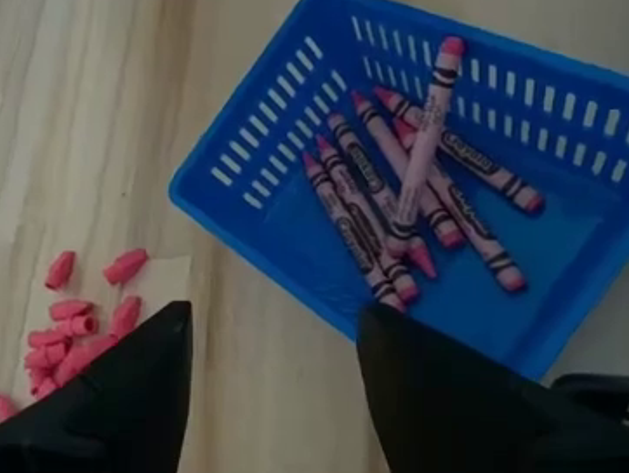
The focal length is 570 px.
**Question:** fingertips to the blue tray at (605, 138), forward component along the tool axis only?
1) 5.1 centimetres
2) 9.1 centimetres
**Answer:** 2

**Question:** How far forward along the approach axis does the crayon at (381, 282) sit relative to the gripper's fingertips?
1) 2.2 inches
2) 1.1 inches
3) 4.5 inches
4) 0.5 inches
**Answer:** 3

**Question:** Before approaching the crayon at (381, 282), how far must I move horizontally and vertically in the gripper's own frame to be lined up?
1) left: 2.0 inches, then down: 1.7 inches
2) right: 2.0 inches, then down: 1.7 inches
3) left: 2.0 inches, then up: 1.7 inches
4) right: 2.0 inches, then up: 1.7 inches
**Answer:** 2

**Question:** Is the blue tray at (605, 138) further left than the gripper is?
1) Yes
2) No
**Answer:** 2

